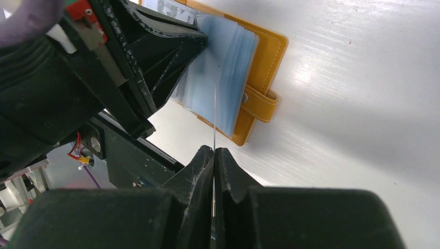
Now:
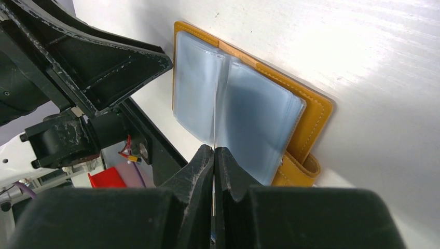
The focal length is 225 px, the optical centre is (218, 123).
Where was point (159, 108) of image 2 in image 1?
hidden
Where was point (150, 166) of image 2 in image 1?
[104, 162]
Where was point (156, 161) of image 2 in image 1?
[110, 152]
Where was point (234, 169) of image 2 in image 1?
on the gripper
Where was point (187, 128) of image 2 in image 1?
hidden
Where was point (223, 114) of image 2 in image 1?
hidden
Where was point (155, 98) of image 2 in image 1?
hidden
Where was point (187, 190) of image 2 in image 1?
on the gripper
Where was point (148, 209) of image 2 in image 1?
on the gripper
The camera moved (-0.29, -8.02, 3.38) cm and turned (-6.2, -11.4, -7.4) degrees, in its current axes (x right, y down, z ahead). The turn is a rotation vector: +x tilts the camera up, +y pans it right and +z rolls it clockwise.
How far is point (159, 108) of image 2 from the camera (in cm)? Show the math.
Match in image 1: hidden, so can't triangulate
Depth ≈ 31.5 cm
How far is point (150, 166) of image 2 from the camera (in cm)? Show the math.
Match in image 1: (104, 162)
Lens distortion: small
Without the rotation = (104, 162) rotated by (6.2, 11.4, 7.4) degrees = (154, 124)
Parallax in y = 124 - 166 = -42 px
Pixels from centre = 124 - 123 = 1 px
Depth = (focal length × move down - pixels from centre × move ahead) / parallax = (225 × (-8.02) - 1 × 3.38) / (-42) = (-1804.5 - 3.38) / (-42) = -1807.88 / (-42) = 43.0 cm
